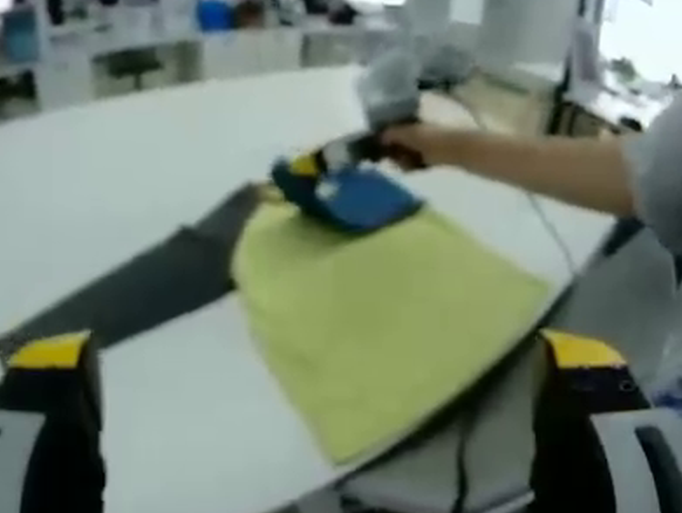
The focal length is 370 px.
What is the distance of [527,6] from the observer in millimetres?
3797

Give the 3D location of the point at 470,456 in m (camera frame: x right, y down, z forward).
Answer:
(0.126, 0.201, 0.312)

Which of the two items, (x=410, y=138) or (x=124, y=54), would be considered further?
(x=124, y=54)

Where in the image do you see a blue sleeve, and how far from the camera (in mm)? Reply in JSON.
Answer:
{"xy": [347, 196], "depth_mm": 607}

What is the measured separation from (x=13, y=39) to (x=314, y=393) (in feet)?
8.547

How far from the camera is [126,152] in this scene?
0.664 meters

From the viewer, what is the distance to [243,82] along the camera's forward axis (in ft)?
3.631

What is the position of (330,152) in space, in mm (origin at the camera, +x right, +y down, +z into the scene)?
(-12, -120, 420)

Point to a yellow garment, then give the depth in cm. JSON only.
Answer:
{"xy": [391, 307], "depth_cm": 43.6}

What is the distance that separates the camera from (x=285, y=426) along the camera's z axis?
0.313m

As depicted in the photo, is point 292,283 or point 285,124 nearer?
point 292,283

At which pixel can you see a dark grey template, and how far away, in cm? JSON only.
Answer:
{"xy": [147, 285], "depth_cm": 41.5}

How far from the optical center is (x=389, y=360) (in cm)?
37.8

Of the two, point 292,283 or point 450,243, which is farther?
point 450,243

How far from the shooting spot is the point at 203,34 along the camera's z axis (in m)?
2.058

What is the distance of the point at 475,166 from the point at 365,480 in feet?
1.099

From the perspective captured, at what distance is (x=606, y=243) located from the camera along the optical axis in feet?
1.901

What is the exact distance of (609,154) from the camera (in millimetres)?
304

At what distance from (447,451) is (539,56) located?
5.405 meters

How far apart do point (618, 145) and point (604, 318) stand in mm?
220
